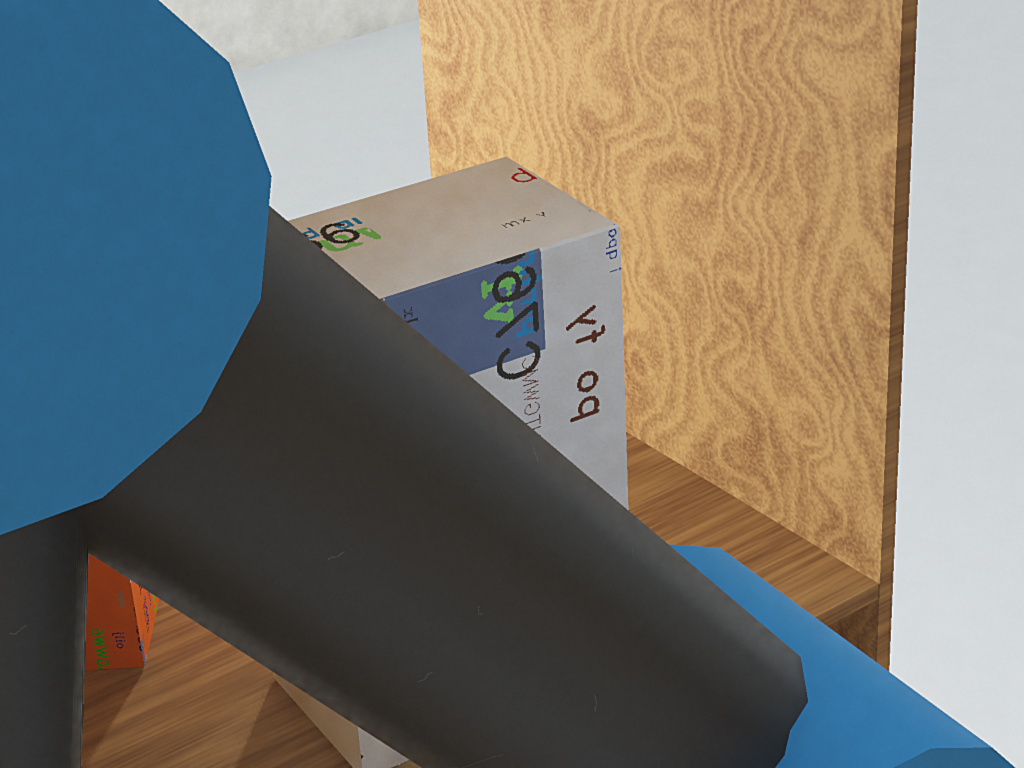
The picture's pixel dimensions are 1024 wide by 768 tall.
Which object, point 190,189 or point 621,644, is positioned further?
point 621,644

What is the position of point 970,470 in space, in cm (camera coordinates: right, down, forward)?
(63.5, 12.0, 302.6)

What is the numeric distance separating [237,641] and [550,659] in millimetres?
56

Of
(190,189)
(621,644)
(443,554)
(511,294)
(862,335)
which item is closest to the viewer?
(190,189)

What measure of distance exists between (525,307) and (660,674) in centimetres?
20.4

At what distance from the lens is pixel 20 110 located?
0.934 ft

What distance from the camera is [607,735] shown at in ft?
1.331

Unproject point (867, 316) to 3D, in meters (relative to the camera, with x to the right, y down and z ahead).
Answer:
(0.109, -0.021, 0.670)

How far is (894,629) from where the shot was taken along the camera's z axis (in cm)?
271.6

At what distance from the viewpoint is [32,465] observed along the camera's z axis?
12.08 inches

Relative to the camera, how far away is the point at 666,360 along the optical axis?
0.765m

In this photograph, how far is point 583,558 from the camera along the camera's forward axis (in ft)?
1.293

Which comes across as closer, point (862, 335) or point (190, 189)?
point (190, 189)

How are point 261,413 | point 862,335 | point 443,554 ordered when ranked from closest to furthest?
point 261,413
point 443,554
point 862,335

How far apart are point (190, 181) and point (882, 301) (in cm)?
39.2

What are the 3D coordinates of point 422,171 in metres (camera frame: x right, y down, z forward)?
(-0.164, -0.390, 4.007)

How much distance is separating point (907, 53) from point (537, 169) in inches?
7.83

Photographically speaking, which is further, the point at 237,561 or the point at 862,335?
the point at 862,335

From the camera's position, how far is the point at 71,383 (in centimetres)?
30.5

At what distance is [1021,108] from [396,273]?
3.704 metres

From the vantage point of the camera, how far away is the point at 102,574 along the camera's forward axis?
0.672 metres

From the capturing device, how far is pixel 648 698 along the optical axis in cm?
40.8

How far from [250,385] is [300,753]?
1.089ft
